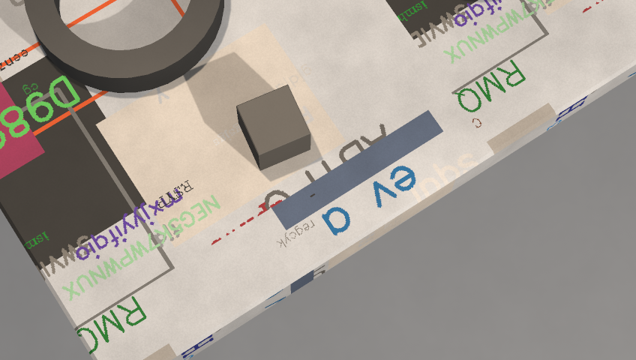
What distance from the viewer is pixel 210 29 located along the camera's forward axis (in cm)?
80.8

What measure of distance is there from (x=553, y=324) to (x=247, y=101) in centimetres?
96.1

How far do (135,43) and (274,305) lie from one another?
881 millimetres

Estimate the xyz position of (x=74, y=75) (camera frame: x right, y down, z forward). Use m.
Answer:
(-0.132, -0.057, 0.812)

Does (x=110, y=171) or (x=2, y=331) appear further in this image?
(x=2, y=331)

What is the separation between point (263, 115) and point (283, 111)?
11mm

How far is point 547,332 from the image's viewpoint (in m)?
1.674

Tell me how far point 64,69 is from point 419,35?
19.6 cm

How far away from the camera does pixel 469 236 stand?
1703mm

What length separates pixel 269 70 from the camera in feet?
2.702

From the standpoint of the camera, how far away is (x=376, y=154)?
2.661 ft

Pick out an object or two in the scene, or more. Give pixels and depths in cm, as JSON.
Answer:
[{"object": "cube", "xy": [274, 127], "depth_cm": 78.3}]

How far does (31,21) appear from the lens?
0.805 meters

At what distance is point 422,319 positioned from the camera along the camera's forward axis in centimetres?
167.7

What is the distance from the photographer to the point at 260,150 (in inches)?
30.71

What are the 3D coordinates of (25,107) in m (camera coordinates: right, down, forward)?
(-0.160, -0.039, 0.817)

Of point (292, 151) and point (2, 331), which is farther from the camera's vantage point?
point (2, 331)
